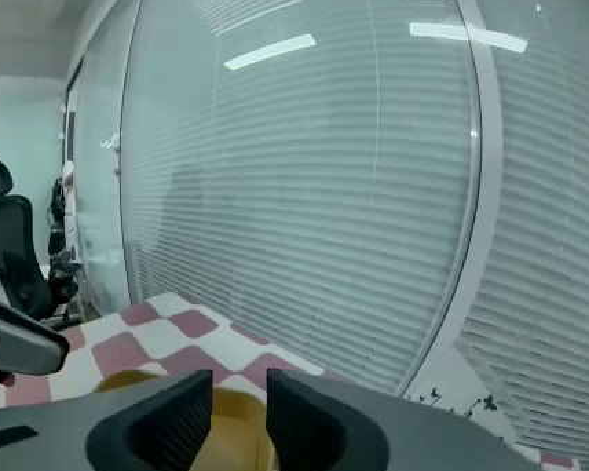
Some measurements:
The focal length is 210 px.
### What's the camera depth reading for the surface at x=337, y=372?
Around 389 millimetres.

### Could you figure out which of the surface at x=401, y=204 and the surface at x=233, y=298 is farther away?
The surface at x=233, y=298.

### Any idea how far the surface at x=81, y=193 is from the surface at x=285, y=106?
Around 1518 millimetres.

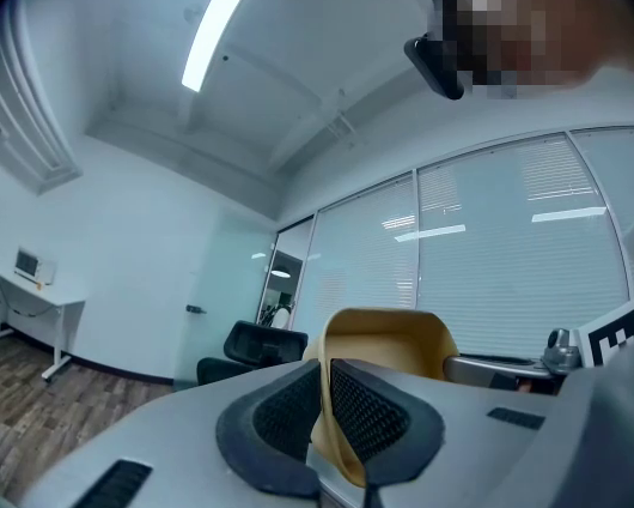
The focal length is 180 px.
### What's the camera depth reading for the surface at x=440, y=127?
Around 1089 millimetres.

### Could you figure out which of the surface at x=337, y=355 and the surface at x=304, y=330 is farther away?
The surface at x=304, y=330.

### Any idea how far the surface at x=337, y=355 is from the surface at x=384, y=168?
Around 1617 millimetres.

